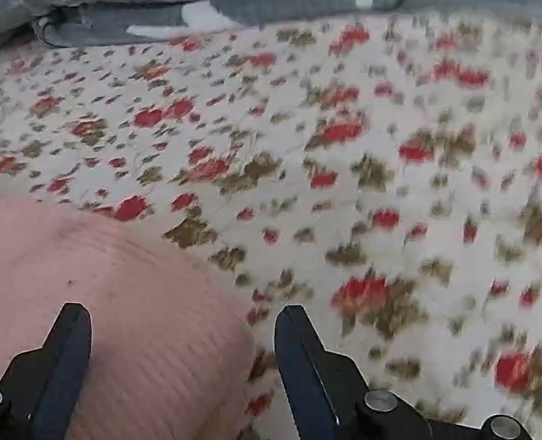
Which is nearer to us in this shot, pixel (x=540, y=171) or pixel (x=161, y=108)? That's pixel (x=540, y=171).
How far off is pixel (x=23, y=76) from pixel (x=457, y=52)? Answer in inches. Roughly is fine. About 15 in.
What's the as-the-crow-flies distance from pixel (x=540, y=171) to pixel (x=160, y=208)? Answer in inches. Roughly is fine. approx 8 in
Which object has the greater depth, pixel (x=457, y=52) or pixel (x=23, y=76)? It would be pixel (x=23, y=76).
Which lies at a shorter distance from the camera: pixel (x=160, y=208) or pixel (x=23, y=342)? Pixel (x=23, y=342) is nearer.
